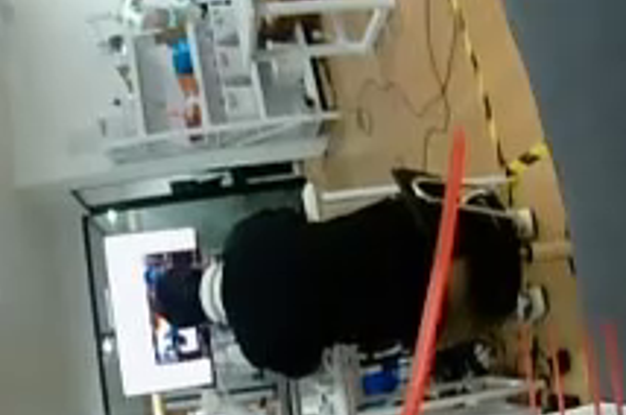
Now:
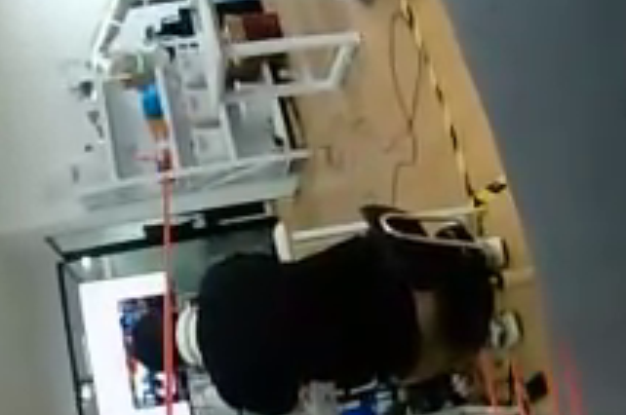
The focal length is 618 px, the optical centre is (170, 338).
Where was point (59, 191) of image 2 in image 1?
[87, 144]
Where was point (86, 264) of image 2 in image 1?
[111, 218]
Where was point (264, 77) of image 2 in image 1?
[297, 37]
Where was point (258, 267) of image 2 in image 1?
[285, 224]
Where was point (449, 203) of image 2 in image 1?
[480, 171]
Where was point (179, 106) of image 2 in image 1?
[210, 63]
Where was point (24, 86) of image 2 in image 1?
[54, 39]
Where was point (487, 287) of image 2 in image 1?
[515, 258]
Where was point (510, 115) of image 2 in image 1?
[552, 83]
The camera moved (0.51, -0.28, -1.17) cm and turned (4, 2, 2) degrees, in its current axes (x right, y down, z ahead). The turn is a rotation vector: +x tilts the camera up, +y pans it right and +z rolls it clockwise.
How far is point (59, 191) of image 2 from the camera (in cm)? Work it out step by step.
Same point in image 1: (87, 144)
Lens distortion: too large to triangulate
Depth ~ 479.6 cm
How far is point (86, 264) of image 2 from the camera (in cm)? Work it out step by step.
Same point in image 1: (111, 218)
Lens distortion: small
Without the rotation = (111, 218) rotated by (-4, -2, -2) degrees = (87, 264)
Shift in x = 87 - 86 = 1 px, too small to triangulate
Depth ~ 613.3 cm
